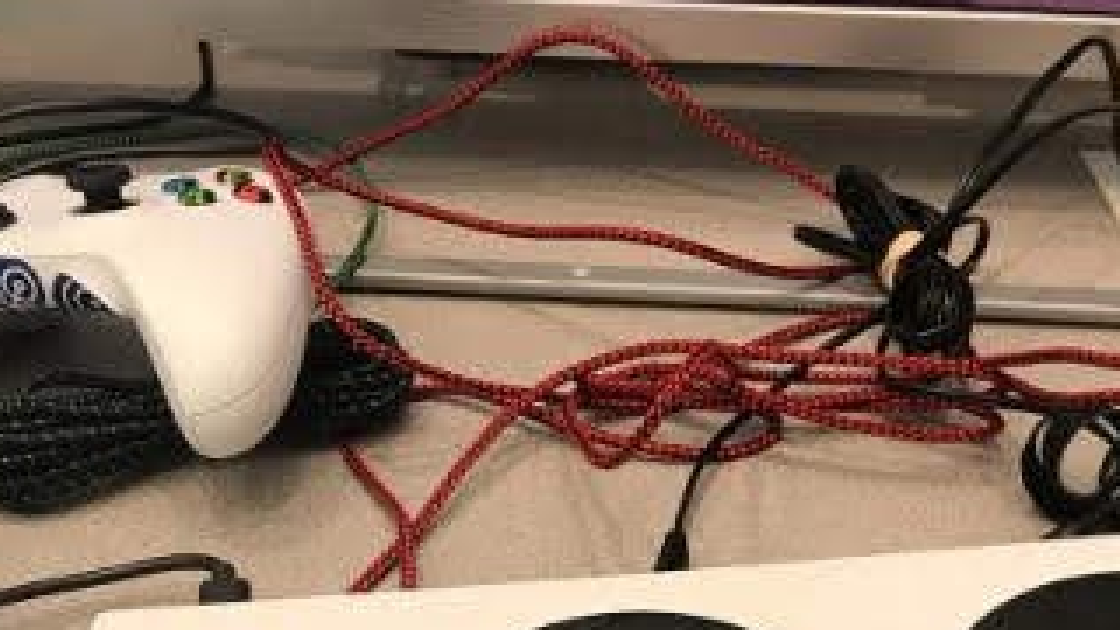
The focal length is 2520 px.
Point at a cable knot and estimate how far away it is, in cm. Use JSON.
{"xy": [908, 264], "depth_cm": 70.2}
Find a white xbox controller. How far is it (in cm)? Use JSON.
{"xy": [43, 271], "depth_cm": 64.9}
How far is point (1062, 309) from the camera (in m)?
0.735
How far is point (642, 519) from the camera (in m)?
0.651
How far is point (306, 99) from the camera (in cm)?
86.5
